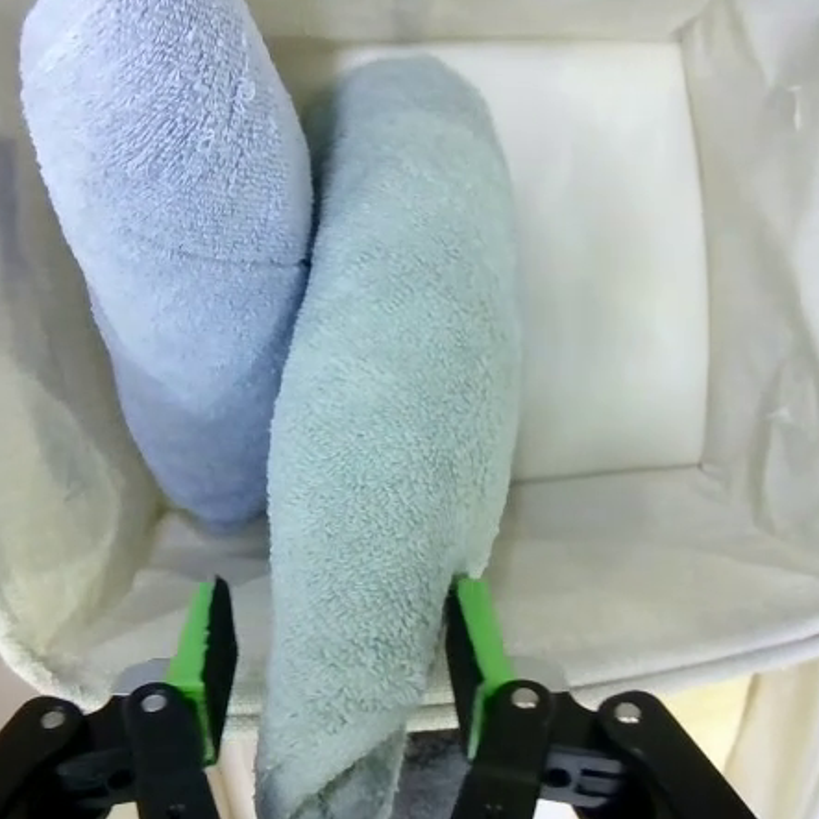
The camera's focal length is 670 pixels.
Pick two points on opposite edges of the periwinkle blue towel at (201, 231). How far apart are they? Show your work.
True size ≈ 6.4 cm
Opposite edges: (83, 272), (311, 194)
Size in the image = sqrt((311 - 83)^2 + (272 - 194)^2) = 241 px
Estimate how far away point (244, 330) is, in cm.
18.5
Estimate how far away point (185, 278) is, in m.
0.17
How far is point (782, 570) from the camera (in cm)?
18.8
